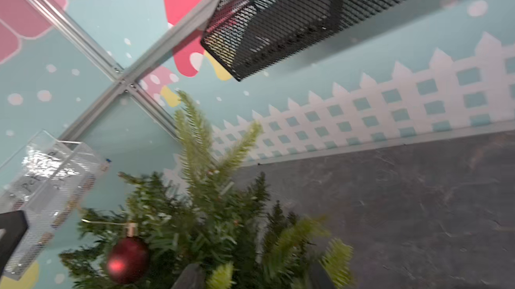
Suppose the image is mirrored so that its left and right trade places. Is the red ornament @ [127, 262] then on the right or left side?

Right.

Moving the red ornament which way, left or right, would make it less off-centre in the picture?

Right.

